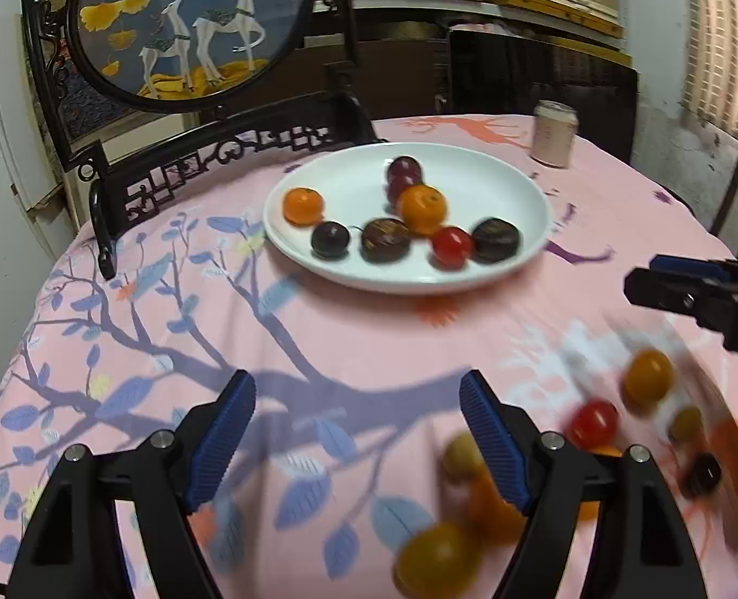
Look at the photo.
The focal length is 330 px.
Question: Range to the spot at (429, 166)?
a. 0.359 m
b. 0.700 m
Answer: a. 0.359 m

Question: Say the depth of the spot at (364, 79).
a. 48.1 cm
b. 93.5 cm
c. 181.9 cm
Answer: b. 93.5 cm

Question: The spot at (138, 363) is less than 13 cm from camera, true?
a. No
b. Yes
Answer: a. No

